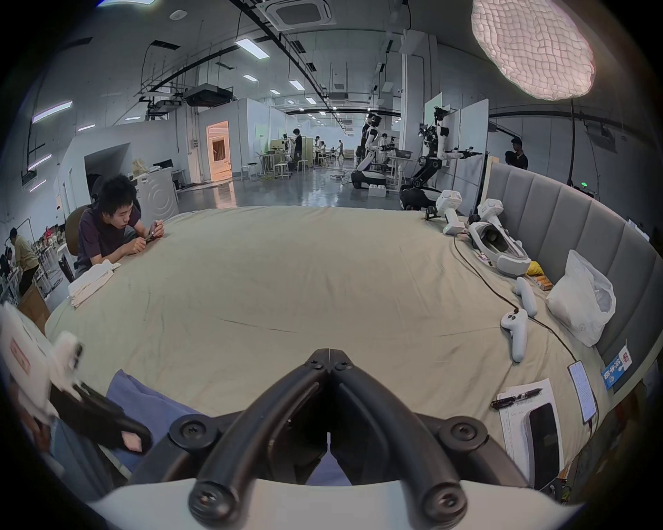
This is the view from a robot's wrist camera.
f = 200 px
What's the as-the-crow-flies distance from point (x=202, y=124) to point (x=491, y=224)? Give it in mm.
8364 millimeters
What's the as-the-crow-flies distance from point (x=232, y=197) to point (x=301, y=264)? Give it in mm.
3872 millimeters
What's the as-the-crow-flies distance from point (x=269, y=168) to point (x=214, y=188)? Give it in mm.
1973 millimeters
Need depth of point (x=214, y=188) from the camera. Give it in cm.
454.2 centimeters
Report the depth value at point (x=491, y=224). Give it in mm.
580 millimeters
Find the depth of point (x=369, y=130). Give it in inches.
122.7 inches
